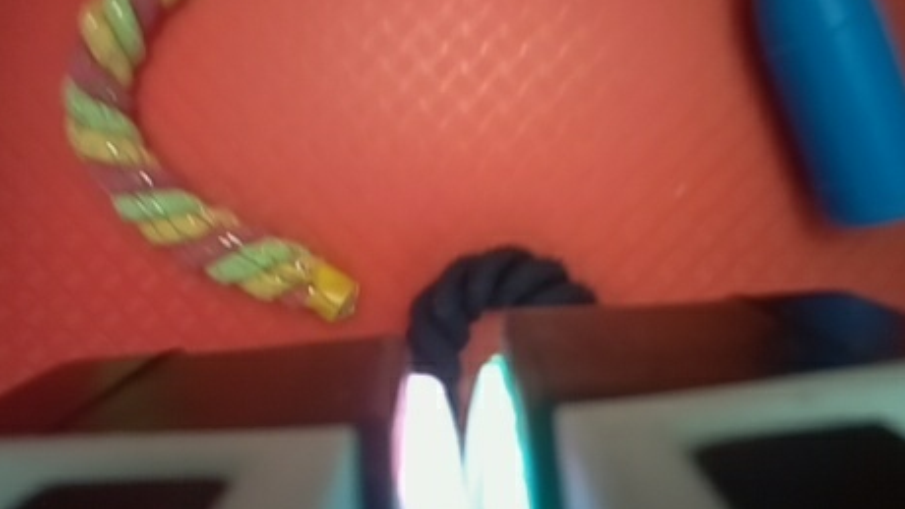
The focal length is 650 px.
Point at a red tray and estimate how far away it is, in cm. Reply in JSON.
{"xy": [484, 48], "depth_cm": 18.1}
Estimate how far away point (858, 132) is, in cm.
16.3
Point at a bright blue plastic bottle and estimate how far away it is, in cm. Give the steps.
Position in the image: (850, 113)
Edge pixels: (766, 60), (880, 16)
Span in the image = √((880 - 766)² + (60 - 16)²) = 122 px
Real span ≈ 3.0 cm
Distance = focal length · real span / span in the image = 650 · 3.0 / 122 = 16.0 cm
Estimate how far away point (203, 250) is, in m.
0.165
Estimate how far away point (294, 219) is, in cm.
17.7
